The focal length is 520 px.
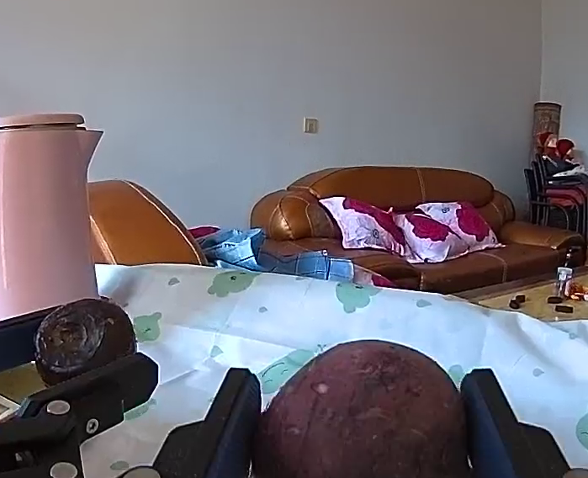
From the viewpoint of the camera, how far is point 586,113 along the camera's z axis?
3.91 m

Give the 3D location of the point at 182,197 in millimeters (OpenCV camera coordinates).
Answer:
(-600, -223, 2741)

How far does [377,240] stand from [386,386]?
8.128 ft

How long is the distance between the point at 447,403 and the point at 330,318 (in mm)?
374

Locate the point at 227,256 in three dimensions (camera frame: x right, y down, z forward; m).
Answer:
(-0.198, 0.051, 1.528)

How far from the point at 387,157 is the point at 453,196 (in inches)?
20.55

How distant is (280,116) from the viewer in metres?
2.99

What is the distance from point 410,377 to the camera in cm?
10.0

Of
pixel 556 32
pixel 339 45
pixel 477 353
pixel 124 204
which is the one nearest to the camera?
pixel 477 353

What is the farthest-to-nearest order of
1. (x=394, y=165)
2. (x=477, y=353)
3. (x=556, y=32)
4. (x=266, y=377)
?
(x=556, y=32), (x=394, y=165), (x=266, y=377), (x=477, y=353)

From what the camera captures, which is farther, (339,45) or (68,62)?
(339,45)

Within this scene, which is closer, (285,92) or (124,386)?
(124,386)

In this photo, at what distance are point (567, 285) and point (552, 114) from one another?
3087mm

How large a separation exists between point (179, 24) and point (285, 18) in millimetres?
677

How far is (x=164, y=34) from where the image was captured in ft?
8.37

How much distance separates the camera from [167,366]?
44.8cm

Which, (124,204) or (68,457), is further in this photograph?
(124,204)

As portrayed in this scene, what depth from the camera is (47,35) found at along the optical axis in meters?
2.23

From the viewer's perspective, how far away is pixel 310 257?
1772 millimetres

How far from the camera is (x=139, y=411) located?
1.184 ft

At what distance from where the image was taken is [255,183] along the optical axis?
296.1 cm

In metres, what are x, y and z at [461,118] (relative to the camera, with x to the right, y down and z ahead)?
(1.278, -0.942, 3.775)

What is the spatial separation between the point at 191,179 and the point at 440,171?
67.27 inches
